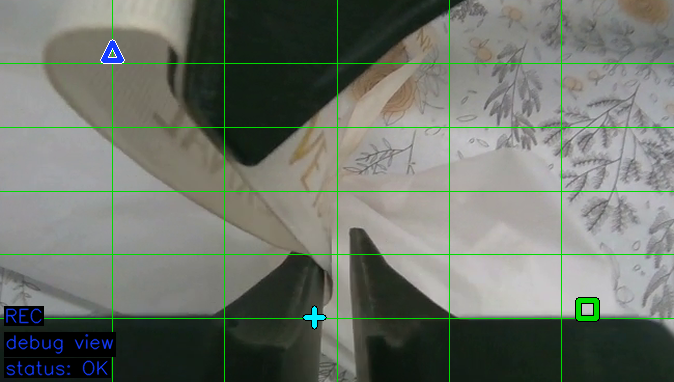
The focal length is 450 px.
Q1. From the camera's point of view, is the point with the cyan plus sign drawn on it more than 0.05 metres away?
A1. Yes

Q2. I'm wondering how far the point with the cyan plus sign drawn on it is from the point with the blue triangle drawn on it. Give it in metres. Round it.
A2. 0.07 metres

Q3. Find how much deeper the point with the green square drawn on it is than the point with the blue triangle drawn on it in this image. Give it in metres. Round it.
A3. 0.13 metres

